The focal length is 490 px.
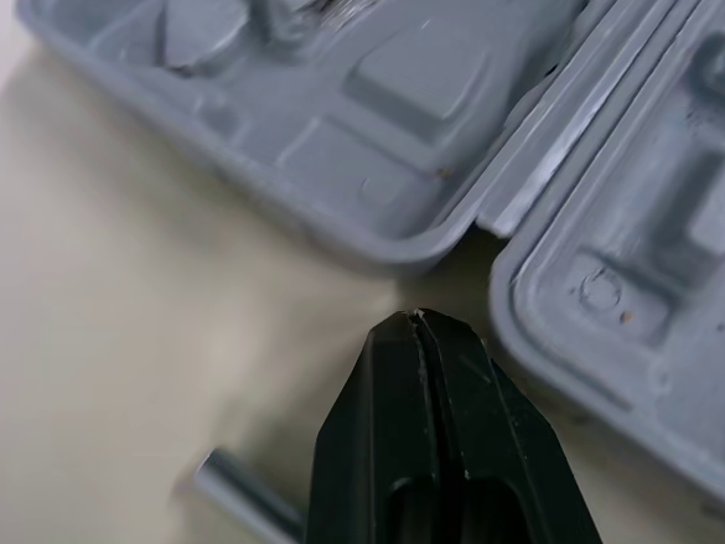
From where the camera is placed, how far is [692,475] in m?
0.068

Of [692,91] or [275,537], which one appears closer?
[275,537]

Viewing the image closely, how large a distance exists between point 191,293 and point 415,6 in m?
0.090

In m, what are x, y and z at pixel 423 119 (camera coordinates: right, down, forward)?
(0.013, -0.034, 0.109)

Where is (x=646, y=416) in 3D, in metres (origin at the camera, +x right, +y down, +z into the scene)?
(0.042, 0.022, 0.071)

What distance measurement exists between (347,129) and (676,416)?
0.088 metres

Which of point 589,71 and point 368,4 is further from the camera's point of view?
point 368,4

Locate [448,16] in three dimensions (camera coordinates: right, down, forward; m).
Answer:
(0.021, -0.062, 0.119)

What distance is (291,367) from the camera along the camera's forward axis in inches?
3.99

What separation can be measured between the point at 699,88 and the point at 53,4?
151 mm

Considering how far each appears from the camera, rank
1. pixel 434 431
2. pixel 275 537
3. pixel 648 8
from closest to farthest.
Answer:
pixel 434 431, pixel 275 537, pixel 648 8

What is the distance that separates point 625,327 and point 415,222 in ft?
0.147

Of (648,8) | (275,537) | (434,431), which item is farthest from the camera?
(648,8)

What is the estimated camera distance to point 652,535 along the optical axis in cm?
8.2

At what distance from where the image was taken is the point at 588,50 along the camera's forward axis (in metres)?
0.100

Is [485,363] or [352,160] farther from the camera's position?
[352,160]

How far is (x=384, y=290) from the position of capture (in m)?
0.105

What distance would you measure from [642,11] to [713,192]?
42mm

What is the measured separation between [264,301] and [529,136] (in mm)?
64

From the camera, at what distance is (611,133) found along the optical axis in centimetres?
9.2

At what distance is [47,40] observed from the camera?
4.21 inches

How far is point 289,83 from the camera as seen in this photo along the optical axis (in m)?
0.119

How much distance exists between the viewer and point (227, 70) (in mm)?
120
